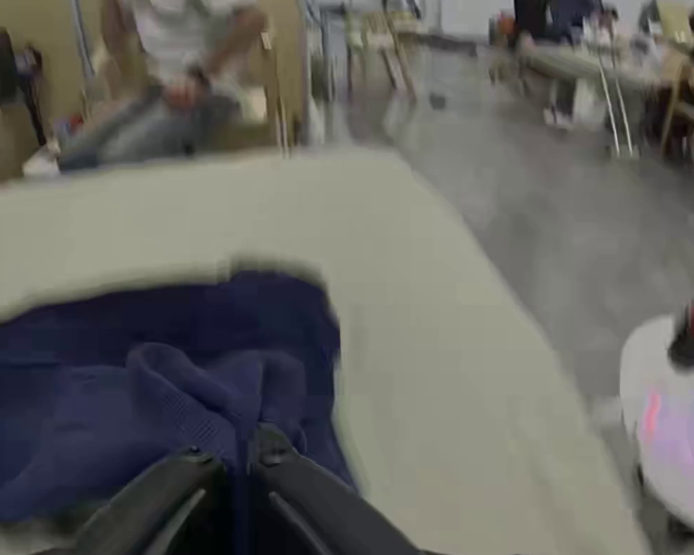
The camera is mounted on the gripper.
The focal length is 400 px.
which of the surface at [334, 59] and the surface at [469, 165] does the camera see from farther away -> My answer is the surface at [334, 59].
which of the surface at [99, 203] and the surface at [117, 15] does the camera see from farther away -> My answer is the surface at [117, 15].
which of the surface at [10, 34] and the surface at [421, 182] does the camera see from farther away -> My answer is the surface at [10, 34].
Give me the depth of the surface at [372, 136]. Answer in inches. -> I'd say 90.0 in.
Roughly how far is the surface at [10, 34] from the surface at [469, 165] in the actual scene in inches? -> roughly 90.4 in
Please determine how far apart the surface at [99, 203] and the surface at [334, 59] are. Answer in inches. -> Looks like 122.1 in.
